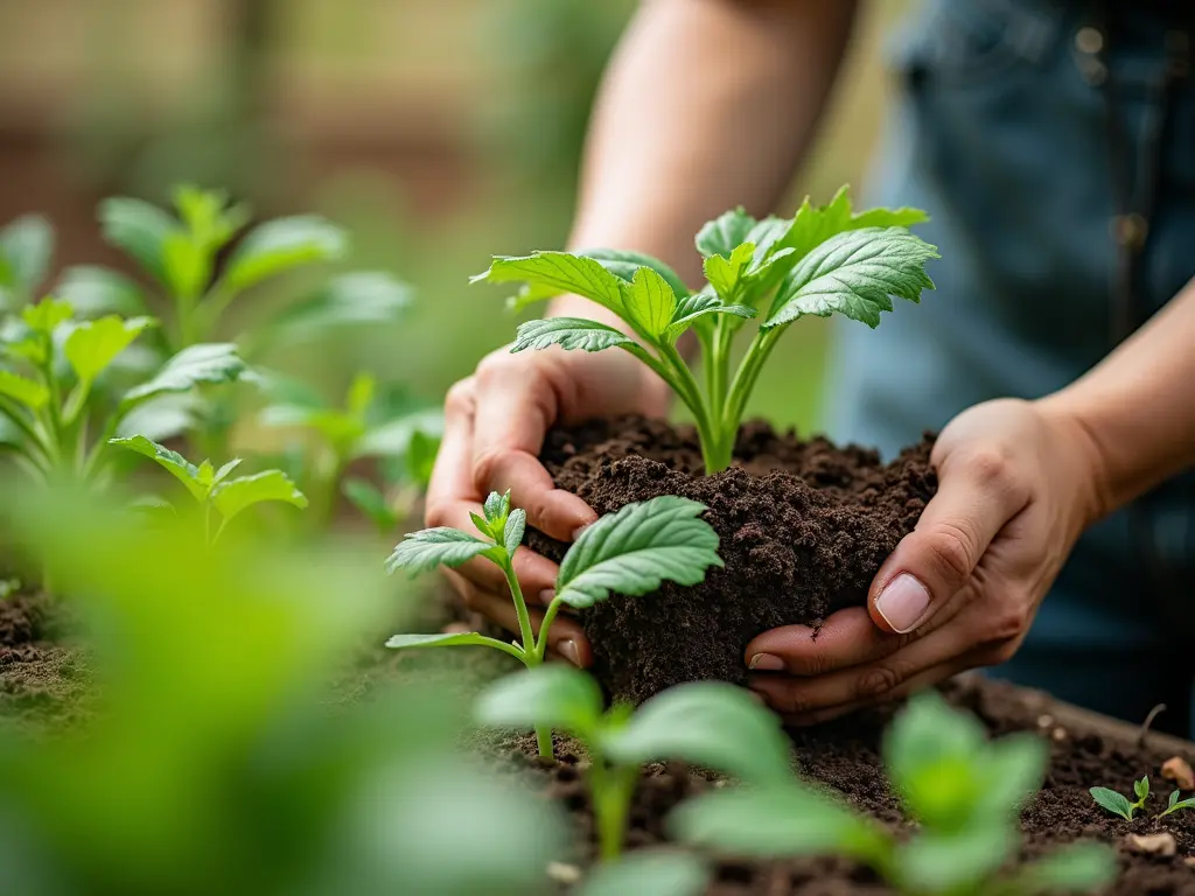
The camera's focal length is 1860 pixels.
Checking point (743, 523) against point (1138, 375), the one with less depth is point (743, 523).
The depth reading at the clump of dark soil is 66 cm.
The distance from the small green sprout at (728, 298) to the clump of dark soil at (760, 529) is 9 cm.
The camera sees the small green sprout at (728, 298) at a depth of 68 cm.
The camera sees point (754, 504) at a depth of 67 cm.
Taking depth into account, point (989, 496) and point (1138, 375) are 13 cm apart.
